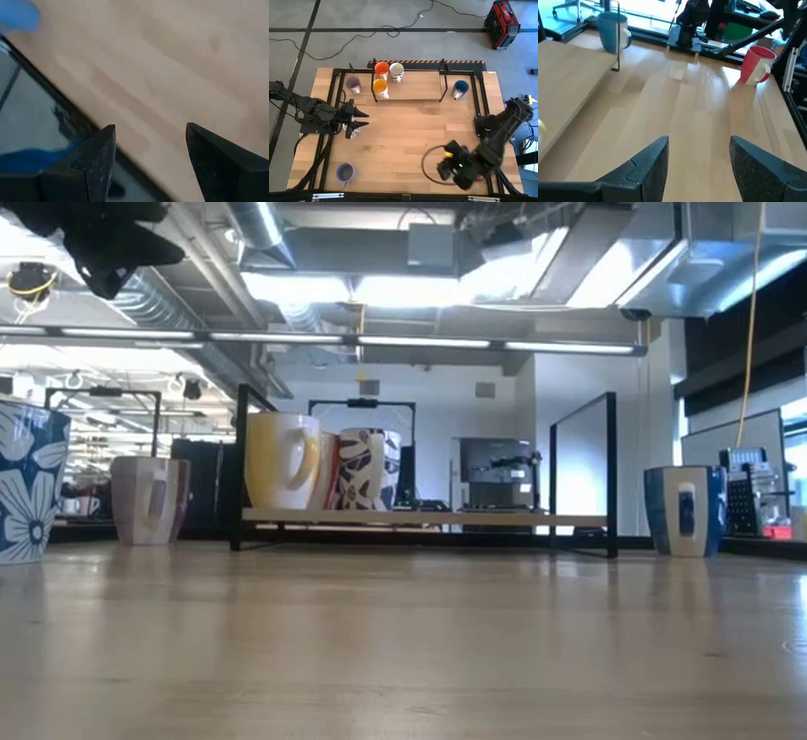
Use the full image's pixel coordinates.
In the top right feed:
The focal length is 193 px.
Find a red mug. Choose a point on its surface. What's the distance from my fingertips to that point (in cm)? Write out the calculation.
Where the fingertips would meet: at (698, 142), depth ≈ 11.0 cm
Red mug: at (757, 63), depth ≈ 56.4 cm
Forward = object depth − fingertip depth = 56.4 − 11.0 = 45.4 cm
Right of the fingertips ≈ 21.5 cm
Down from the fingertips ≈ -15.4 cm
Straight-line distance = √(forward² + right² + down²) = √(45.4² + 21.5² + (-15.4)²) = 52.5 cm
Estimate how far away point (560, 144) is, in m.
0.344
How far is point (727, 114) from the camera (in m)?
0.502
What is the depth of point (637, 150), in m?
0.367
